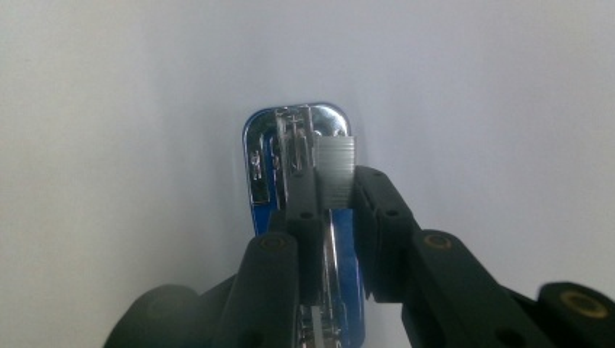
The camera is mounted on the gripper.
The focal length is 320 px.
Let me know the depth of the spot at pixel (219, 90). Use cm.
17.3

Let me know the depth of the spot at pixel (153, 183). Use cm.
17.5

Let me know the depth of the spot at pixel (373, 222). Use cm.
7.7

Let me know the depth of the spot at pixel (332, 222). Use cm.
15.7

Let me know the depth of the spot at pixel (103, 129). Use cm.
17.5

